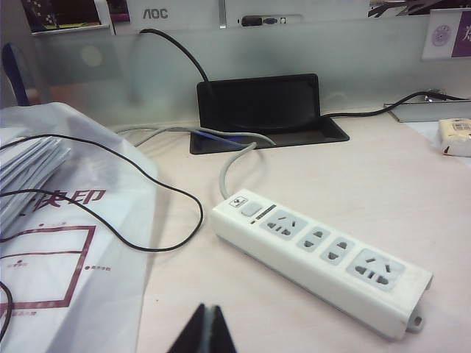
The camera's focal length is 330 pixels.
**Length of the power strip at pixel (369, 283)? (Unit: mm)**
193mm, roughly.

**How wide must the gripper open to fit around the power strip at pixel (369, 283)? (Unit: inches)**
It's about 2.3in across.

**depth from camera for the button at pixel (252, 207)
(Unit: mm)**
It's about 337mm away.

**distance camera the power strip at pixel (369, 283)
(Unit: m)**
About 0.246m from the camera.

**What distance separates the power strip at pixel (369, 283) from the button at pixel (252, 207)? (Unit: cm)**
It comes to 13.1cm.

